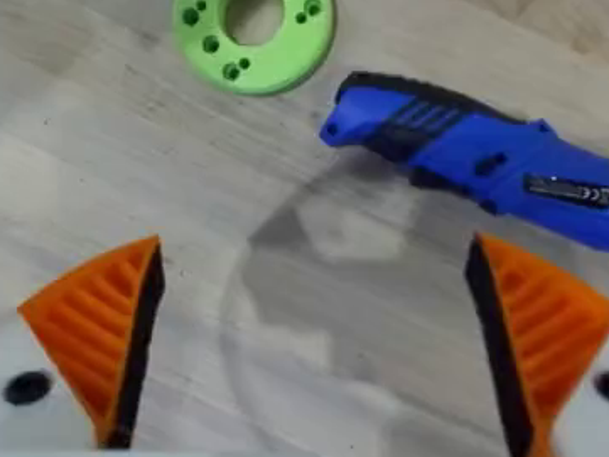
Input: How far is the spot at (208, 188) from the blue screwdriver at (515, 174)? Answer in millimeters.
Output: 175 millimeters
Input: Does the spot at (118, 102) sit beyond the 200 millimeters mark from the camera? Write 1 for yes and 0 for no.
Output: 1
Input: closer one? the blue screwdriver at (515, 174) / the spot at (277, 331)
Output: the blue screwdriver at (515, 174)
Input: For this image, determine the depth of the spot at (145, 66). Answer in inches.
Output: 14.5 inches
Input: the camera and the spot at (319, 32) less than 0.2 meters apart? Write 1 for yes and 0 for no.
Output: 0
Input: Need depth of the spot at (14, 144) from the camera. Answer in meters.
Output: 0.382 meters
